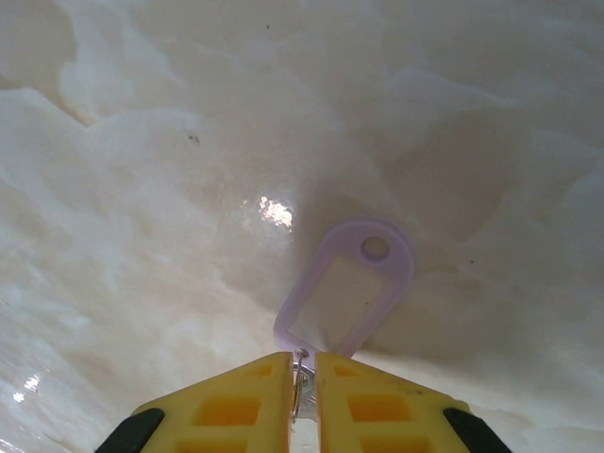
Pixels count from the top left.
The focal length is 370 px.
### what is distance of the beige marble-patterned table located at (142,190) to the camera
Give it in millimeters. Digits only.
96

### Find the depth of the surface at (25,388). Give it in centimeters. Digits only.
17.2

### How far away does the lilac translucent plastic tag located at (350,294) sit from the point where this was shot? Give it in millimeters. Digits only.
91

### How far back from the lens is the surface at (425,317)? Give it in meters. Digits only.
0.088

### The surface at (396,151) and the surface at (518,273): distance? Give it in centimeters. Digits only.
3.6

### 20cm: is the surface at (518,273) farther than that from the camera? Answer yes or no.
no

